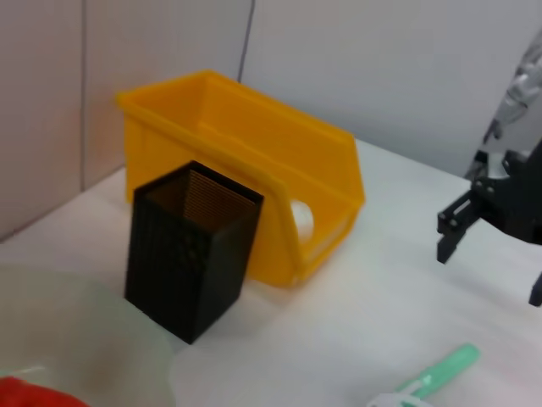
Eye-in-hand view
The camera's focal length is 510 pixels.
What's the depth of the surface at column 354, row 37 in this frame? approximately 770 mm
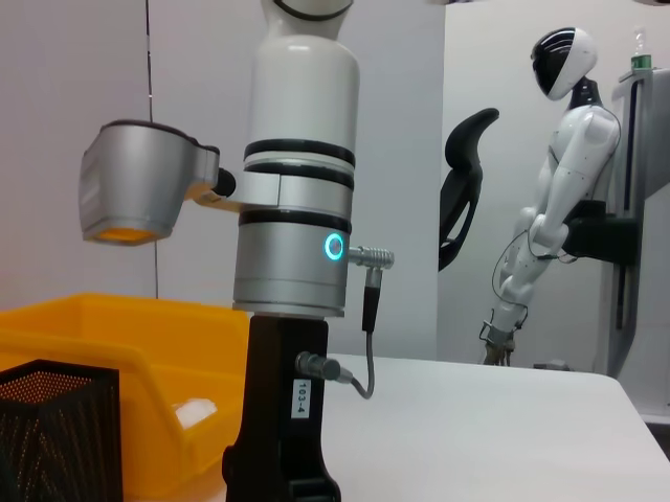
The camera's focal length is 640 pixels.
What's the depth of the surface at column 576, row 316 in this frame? approximately 2420 mm
